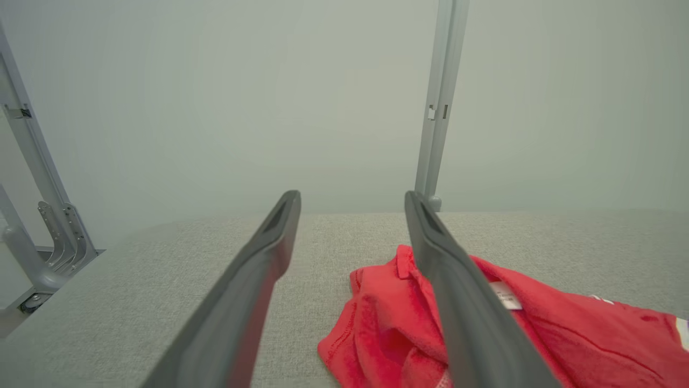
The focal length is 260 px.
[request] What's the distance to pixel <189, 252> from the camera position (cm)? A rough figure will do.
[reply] 34 centimeters.
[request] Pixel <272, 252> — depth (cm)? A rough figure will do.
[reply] 8 centimeters.
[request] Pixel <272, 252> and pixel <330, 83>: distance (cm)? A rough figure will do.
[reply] 59 centimeters.
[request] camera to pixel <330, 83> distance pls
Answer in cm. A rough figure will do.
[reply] 61 centimeters.
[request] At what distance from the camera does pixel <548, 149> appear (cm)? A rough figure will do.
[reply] 71 centimeters.
